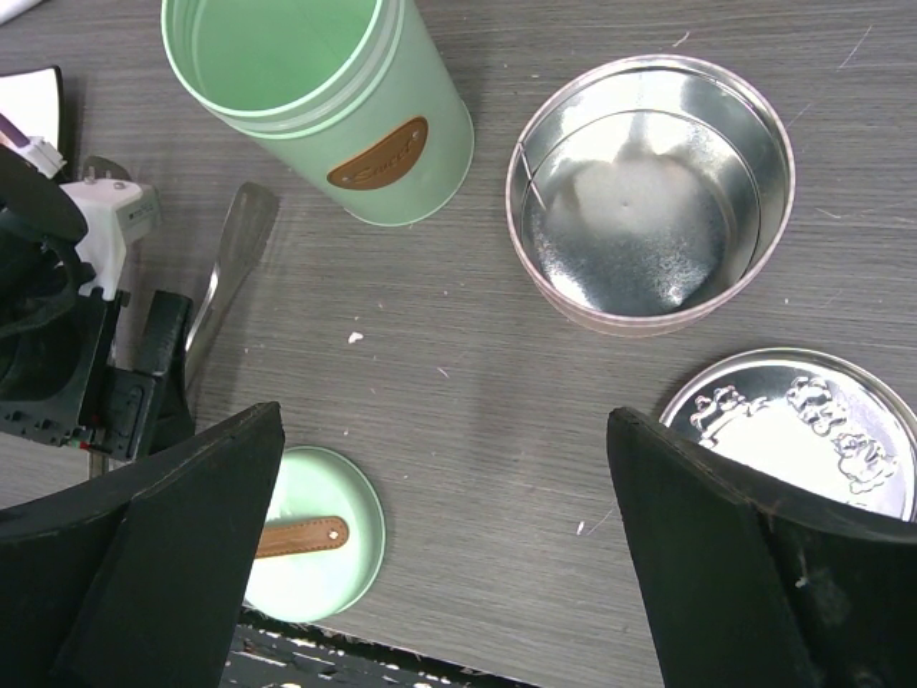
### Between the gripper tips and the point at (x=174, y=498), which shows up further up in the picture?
In the picture, the gripper tips appear further up.

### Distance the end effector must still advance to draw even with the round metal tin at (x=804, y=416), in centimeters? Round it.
The round metal tin at (x=804, y=416): 9 centimeters.

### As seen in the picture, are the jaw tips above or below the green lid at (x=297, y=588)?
In the picture, the jaw tips are above the green lid at (x=297, y=588).

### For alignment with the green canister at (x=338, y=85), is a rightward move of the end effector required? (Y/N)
N

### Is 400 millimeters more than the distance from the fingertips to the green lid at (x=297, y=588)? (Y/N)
Y

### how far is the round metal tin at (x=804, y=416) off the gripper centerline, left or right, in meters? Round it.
Estimate: 0.19 meters right.

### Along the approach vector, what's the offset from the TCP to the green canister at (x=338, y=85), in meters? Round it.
Estimated 0.14 meters.

